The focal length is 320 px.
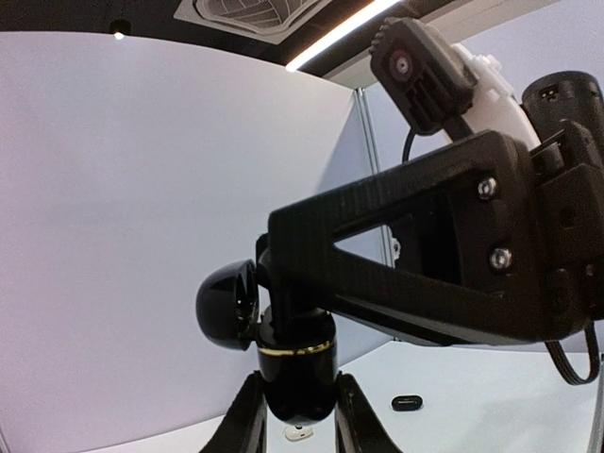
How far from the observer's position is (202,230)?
70.9cm

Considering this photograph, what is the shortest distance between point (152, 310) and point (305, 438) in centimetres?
40.6

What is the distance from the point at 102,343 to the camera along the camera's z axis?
1.742ft

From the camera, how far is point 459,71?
0.109 metres

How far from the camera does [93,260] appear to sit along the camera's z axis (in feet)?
1.800

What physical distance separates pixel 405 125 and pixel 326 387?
3.527ft

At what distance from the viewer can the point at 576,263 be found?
6.7 centimetres

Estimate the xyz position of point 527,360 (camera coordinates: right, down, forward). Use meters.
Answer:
(0.584, 0.353, 0.633)

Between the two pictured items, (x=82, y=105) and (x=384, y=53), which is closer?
(x=384, y=53)

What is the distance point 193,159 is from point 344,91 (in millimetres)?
655

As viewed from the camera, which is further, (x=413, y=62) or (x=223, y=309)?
(x=413, y=62)

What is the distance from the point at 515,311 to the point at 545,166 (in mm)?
48

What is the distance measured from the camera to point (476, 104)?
0.116m

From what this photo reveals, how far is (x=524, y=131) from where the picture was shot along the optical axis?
0.107 metres

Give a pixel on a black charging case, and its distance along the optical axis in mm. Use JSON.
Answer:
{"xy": [297, 363], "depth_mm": 75}

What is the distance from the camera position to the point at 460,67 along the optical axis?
110mm

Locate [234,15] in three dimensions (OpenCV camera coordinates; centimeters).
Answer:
(-49.8, -158.8, 209.0)

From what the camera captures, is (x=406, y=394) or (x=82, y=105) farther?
(x=406, y=394)
